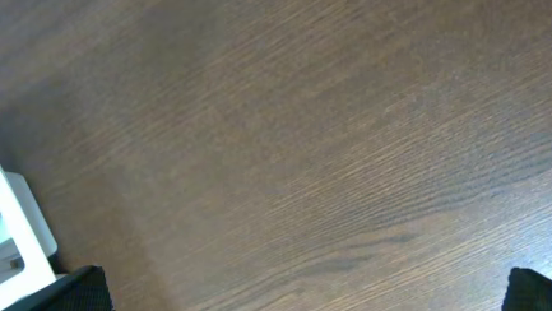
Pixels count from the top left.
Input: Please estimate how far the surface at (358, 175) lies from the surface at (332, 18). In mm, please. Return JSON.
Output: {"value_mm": 127}
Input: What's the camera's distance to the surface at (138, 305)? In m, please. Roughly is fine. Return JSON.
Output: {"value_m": 0.37}
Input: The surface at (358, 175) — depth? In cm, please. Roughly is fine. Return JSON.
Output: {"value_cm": 32}
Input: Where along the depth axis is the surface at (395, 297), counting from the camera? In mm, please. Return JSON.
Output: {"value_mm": 319}
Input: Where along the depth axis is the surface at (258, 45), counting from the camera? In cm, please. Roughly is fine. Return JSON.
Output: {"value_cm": 34}
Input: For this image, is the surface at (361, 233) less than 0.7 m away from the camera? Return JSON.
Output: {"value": true}
